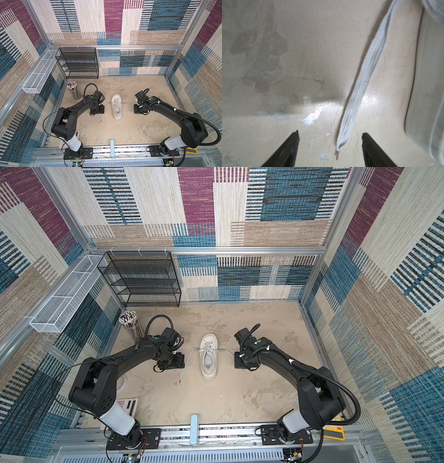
The forward offset of the sole near [443, 104] from the gripper's fingertips along the tool axis is 0.012 m.
From the hand camera's perspective, the sole near [443, 104] is offset from the gripper centerline by 0.028 m up.
The TCP must translate sideways to align with the sole near [443, 104], by 0.112 m right.
